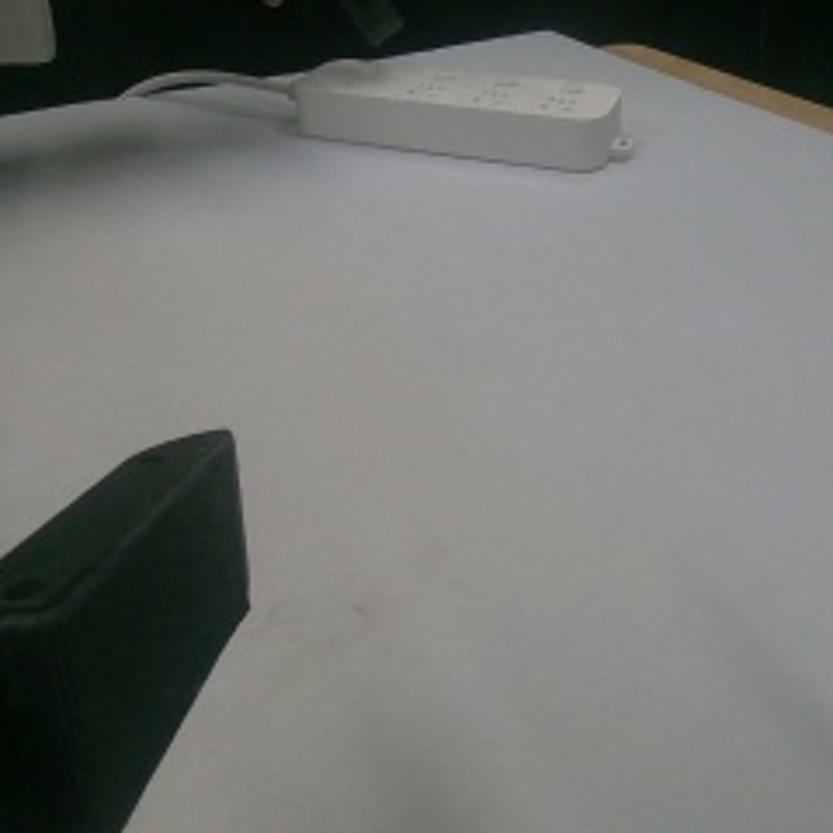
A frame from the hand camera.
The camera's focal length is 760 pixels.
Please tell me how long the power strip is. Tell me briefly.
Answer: Along its longest axis, the power strip measures 196 mm.
